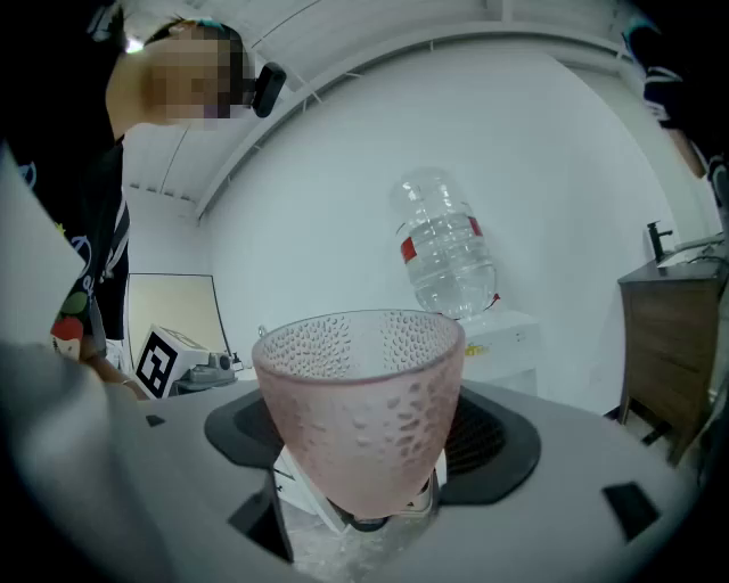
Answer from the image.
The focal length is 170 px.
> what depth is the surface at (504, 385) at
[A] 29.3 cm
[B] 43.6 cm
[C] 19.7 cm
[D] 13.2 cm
[A]
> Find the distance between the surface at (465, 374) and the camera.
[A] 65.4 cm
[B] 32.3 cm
[B]
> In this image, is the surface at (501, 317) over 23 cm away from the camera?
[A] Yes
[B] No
[A]
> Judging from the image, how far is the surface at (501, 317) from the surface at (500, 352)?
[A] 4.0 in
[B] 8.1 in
[A]
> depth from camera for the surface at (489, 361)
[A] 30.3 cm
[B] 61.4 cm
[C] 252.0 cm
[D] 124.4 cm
[A]
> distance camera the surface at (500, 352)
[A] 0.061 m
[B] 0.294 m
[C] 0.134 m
[B]
